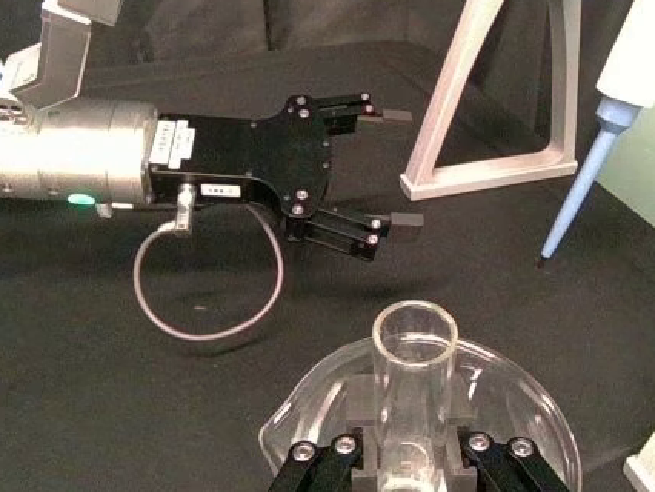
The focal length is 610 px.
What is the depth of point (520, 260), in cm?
45.1
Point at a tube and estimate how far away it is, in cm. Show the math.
Position in the image: (414, 332)
Edge pixels: (375, 408), (449, 408)
Apparent size = 449 - 375 = 74 px
True size ≈ 1.7 cm
Depth = focal length · true size / apparent size = 610 · 1.7 / 74 = 14.0 cm
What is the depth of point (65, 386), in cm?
33.8
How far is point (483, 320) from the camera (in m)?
0.401
